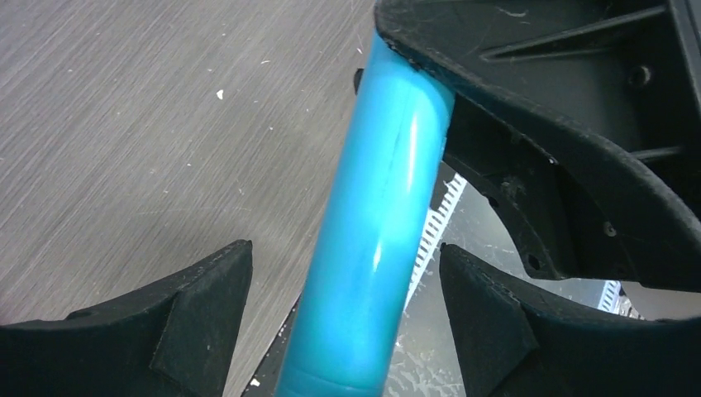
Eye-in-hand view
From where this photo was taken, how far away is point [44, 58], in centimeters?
31.8 centimeters.
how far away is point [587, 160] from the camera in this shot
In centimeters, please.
9.9 centimeters.
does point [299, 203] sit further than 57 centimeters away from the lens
No.
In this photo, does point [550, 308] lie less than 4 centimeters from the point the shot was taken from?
No.
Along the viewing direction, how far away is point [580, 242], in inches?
5.7 inches.
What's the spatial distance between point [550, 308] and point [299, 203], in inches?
13.6 inches.
